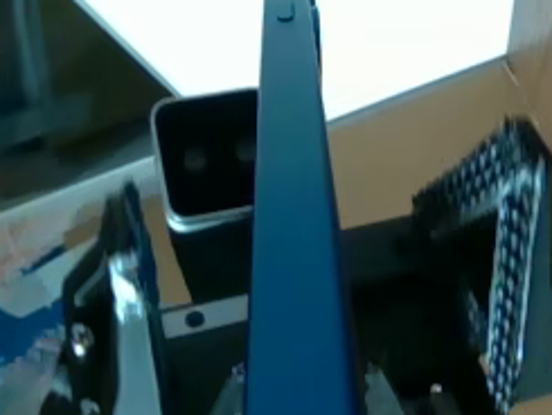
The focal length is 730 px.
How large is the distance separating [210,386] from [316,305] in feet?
0.467

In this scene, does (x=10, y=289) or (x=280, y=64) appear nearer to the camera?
(x=280, y=64)

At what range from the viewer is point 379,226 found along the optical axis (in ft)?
0.756

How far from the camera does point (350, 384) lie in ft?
0.233

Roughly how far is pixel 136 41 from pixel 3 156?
40.6 centimetres

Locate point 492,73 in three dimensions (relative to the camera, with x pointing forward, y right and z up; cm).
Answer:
(89.0, 26.7, 16.6)

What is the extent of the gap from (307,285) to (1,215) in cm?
94.0

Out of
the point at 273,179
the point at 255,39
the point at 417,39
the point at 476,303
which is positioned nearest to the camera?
the point at 273,179

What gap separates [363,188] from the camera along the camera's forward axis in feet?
2.938

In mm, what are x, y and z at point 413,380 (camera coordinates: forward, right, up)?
(216, 40, -50)

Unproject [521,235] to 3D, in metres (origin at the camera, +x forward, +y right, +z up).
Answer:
(0.169, 0.057, -0.006)

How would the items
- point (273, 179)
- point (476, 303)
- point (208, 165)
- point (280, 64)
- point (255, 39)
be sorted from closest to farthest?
point (273, 179) → point (280, 64) → point (476, 303) → point (208, 165) → point (255, 39)

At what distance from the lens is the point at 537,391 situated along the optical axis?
0.631 feet

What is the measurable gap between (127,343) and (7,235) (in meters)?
0.856

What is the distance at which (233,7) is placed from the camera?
622mm

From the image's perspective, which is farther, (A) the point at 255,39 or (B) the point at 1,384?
(B) the point at 1,384

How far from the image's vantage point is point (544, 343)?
0.183 m

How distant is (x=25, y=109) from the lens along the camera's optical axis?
959mm

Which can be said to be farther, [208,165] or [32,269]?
[32,269]

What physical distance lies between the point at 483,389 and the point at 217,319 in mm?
81

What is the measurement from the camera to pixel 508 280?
181 millimetres

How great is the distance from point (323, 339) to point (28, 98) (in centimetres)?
95.5

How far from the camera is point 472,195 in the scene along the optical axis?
0.189 meters
